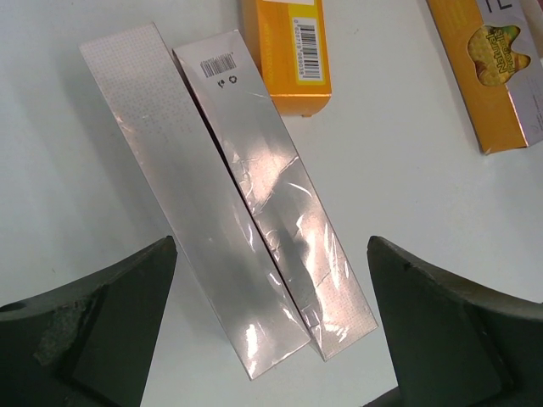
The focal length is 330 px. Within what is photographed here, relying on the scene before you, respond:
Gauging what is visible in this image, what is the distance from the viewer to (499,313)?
0.07 m

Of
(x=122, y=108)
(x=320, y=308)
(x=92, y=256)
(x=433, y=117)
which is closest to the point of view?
(x=122, y=108)

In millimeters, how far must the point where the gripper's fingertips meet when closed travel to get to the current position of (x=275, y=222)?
37

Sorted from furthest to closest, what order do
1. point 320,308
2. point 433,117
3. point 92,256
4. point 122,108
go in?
point 433,117 > point 92,256 > point 320,308 > point 122,108

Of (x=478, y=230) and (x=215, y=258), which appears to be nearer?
(x=215, y=258)

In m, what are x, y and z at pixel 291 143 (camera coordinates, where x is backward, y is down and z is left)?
(-0.191, -0.036, -0.010)

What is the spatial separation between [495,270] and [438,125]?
14.2cm

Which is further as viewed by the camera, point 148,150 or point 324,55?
point 324,55

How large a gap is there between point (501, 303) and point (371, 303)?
0.650 ft

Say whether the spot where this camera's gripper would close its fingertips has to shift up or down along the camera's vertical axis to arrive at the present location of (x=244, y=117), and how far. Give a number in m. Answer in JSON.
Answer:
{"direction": "up", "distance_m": 0.067}

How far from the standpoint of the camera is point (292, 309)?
0.601ft

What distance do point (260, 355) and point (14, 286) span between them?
153 mm

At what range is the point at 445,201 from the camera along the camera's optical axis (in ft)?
0.95

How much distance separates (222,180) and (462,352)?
133mm

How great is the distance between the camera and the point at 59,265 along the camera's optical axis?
0.20 metres

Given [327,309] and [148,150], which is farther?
[327,309]

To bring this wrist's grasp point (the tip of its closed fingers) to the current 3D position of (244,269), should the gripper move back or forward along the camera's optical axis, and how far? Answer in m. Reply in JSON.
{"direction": "forward", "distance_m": 0.028}

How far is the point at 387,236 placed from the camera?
0.27 m

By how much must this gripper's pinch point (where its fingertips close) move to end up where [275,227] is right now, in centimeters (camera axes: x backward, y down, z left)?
(-3.5, -0.6, -0.2)

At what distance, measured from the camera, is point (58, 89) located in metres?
0.21

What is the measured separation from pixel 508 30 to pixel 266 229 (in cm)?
26.6

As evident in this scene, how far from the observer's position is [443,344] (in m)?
0.08

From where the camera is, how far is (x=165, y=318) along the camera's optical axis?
21.8 centimetres

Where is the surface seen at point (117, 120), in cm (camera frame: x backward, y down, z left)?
(-16.6, -4.3, 7.9)

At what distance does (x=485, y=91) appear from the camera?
27.9cm

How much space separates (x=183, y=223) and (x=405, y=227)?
0.19 metres

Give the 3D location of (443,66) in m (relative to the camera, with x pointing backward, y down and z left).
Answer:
(-0.298, -0.127, -0.153)
